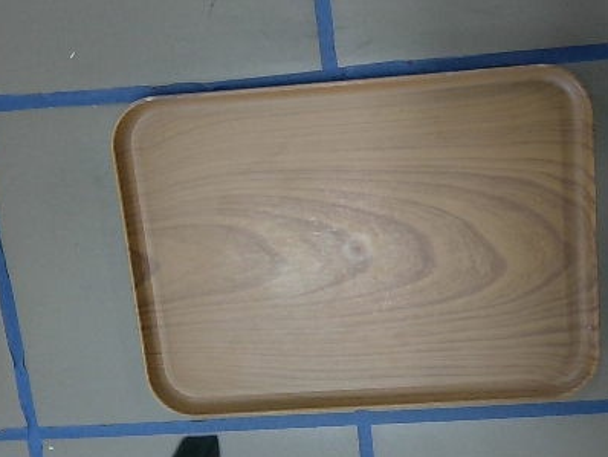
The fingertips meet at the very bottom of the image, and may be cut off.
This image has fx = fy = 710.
Query: hmm, the tray near (x=364, y=243)... left of my hand or right?
Result: Left
Query: Report the depth value at the tray near (x=364, y=243).
Result: Approximately 18.5 inches
